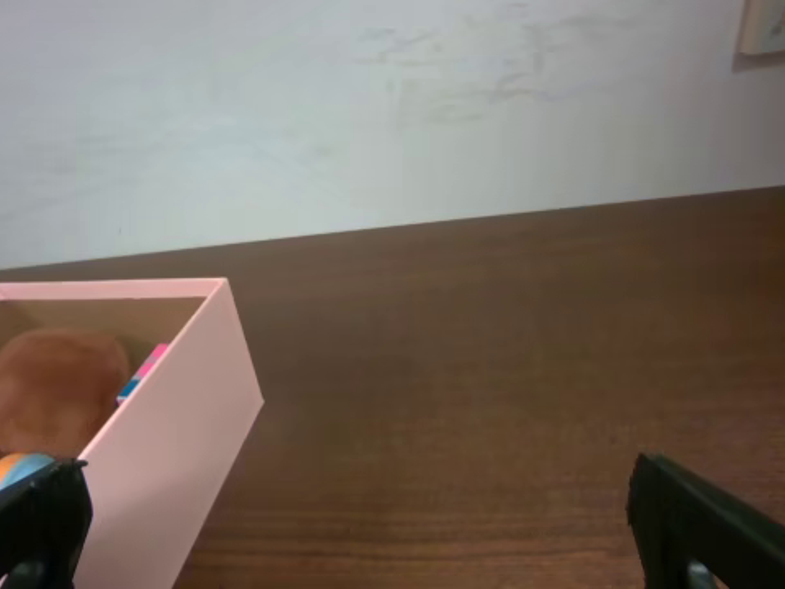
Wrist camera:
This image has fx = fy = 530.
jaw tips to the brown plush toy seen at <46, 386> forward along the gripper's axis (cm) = 19.5
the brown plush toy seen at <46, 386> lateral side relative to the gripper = left
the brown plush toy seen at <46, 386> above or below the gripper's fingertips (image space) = above
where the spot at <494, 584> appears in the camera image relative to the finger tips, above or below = below
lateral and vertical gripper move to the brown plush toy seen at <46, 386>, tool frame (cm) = left 18.3 and down 11.4
